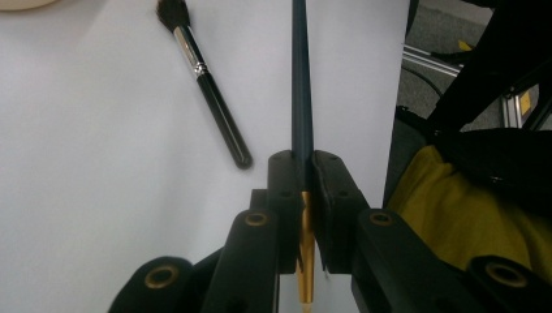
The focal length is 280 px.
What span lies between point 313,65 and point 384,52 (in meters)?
0.07

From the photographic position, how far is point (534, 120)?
887 mm

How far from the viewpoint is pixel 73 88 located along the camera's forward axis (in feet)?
0.62

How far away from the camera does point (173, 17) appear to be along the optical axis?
20.9cm

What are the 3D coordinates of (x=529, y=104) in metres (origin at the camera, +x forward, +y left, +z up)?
(1.056, -0.962, 0.195)

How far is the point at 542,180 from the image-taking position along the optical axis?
25.4 centimetres

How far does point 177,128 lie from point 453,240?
252 mm

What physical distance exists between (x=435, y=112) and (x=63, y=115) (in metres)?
0.48

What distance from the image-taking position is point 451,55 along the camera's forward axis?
1.07 metres

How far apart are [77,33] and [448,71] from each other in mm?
1191

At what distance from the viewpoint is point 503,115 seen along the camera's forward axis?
3.463ft

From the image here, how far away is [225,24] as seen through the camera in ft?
0.76

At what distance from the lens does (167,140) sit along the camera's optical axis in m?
0.19

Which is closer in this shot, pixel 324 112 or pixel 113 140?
pixel 113 140

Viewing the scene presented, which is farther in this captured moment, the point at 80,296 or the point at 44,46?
the point at 44,46

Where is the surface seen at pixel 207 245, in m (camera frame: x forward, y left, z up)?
(0.167, 0.040, -0.053)
